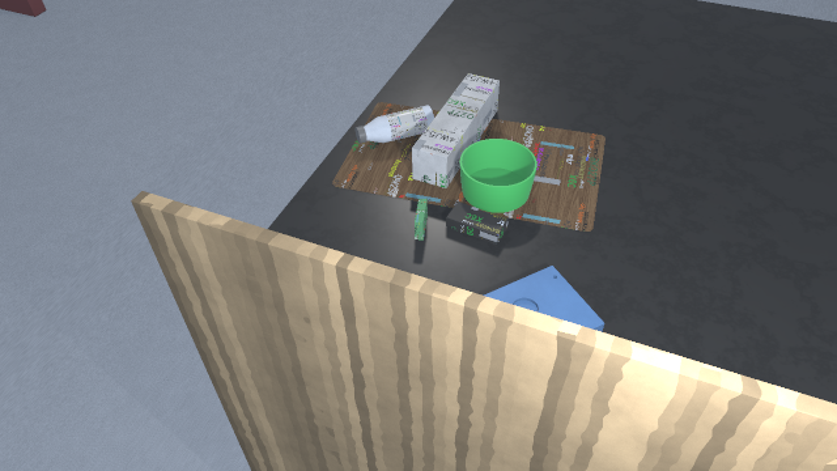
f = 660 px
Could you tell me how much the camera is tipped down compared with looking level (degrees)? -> 46
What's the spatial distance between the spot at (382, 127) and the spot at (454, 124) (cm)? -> 13.5
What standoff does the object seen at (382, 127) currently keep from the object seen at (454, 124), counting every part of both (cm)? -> 1.5
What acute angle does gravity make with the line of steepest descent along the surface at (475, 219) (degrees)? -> 89
